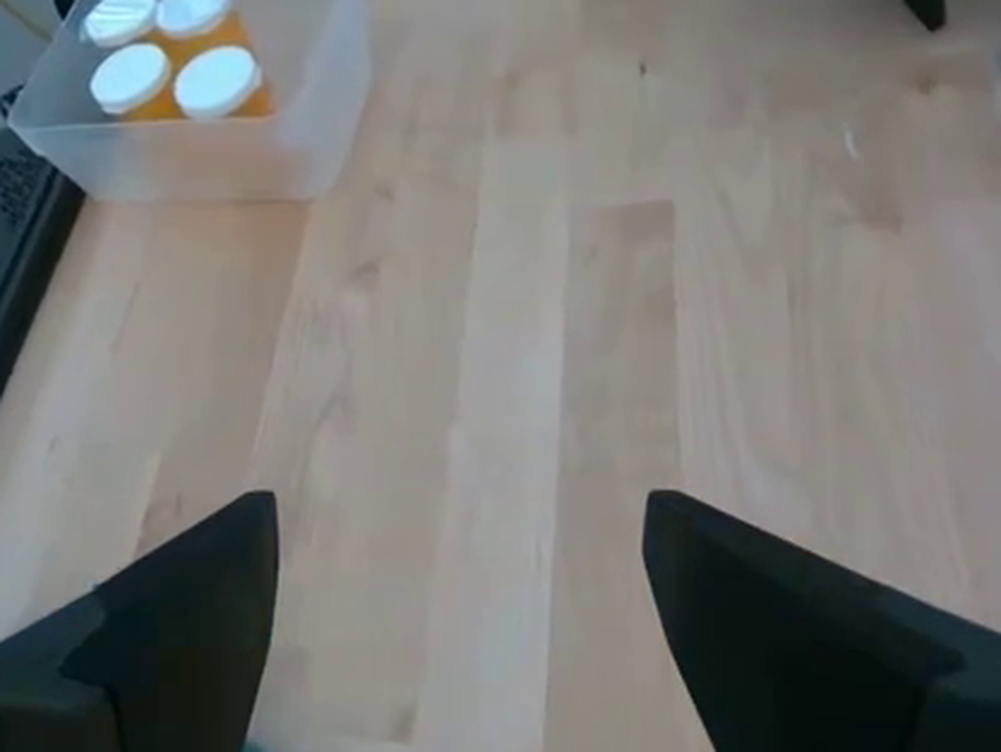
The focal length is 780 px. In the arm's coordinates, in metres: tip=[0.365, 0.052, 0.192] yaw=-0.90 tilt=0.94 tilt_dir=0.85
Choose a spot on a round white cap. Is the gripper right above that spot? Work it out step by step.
Round white cap: at (222, 75)
Going straight down, the gripper lands at: (566, 743)
Offset right in the image ≈ -0.129 m
Offset up in the image ≈ 0.305 m
Image right, in the arm's axes = (cos(yaw), sin(yaw)) = (cos(-0.90), sin(-0.90)) = (0.622, -0.783)
Image up, in the arm's axes = (-sin(yaw), cos(yaw)) = (0.783, 0.622)
Move = offset right × image right + offset up × image up = -0.129 × (0.622, -0.783) + 0.305 × (0.783, 0.622) = (0.159, 0.291) m
New position = tip + move = (0.365, 0.052) + (0.159, 0.291) = (0.524, 0.343) m
Length of the move = √(0.159² + 0.291²) = 0.332 m
Lined up (within 0.02 m)? 0.332 ≥ 0.02, so no
